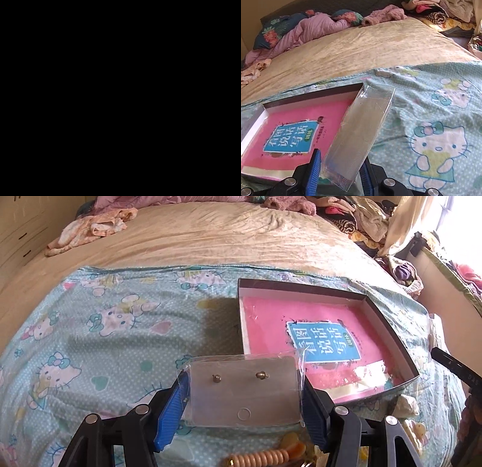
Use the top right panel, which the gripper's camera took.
> How much more depth does the spot at (428, 89) have than the Hello Kitty bedspread at (449, 151) in cm?
13.1
> How far is the Hello Kitty bedspread at (449, 151) away from the spot at (318, 185) in cm?
18.3
> Work out which of the spot at (409, 63) and the spot at (382, 4) is closer to the camera.
spot at (409, 63)
> Quick one: depth of the spot at (392, 77) in cm?
37.7
> Guess how far the spot at (332, 185) is from the lens. Answer in cm.
14.2
> Relative to the camera, is the spot at (389, 140) farther off than the spot at (318, 185)?
Yep
